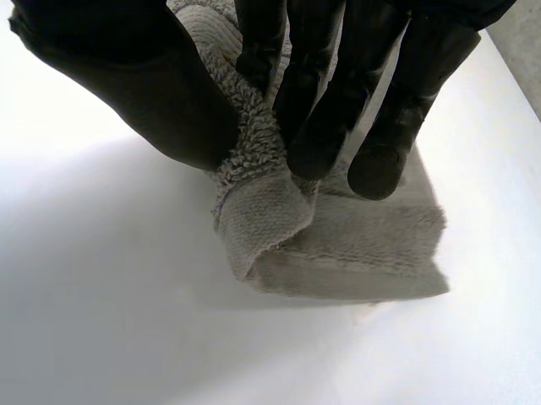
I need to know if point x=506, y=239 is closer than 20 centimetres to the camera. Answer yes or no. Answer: no
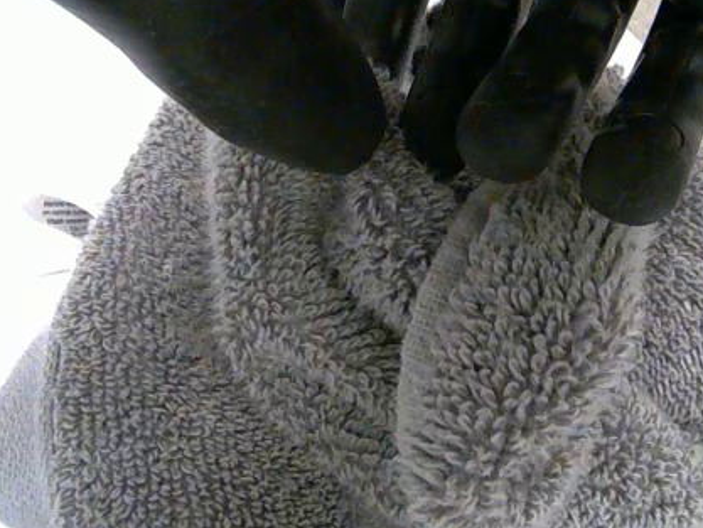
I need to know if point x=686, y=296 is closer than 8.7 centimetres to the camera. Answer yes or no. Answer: no
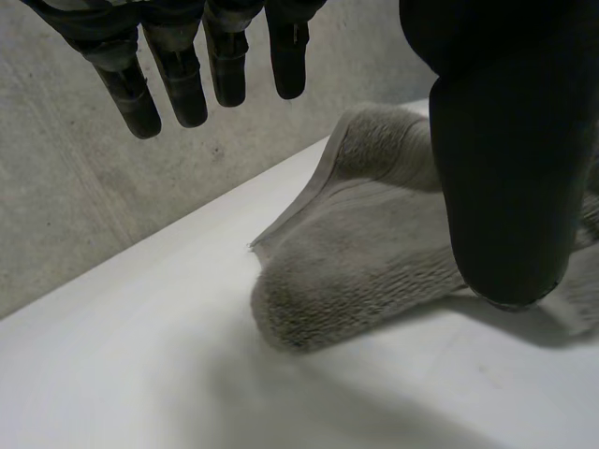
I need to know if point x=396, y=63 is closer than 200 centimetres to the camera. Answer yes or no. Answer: yes
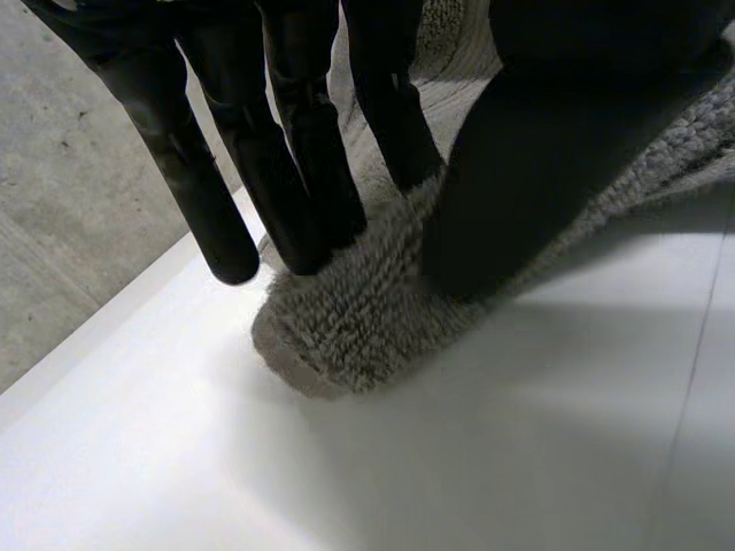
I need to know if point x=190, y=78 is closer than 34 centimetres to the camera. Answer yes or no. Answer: no
